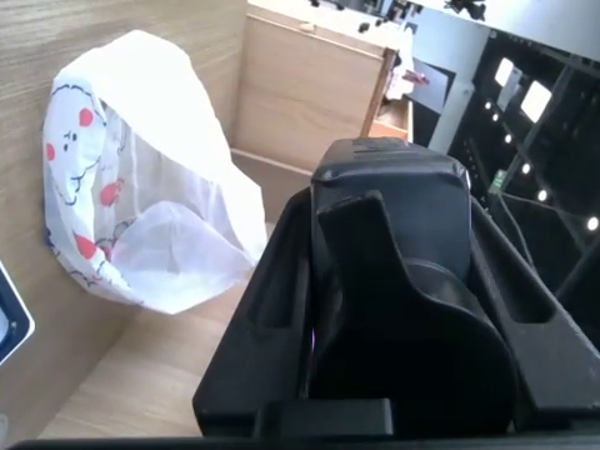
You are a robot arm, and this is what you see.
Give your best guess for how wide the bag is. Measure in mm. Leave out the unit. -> 191
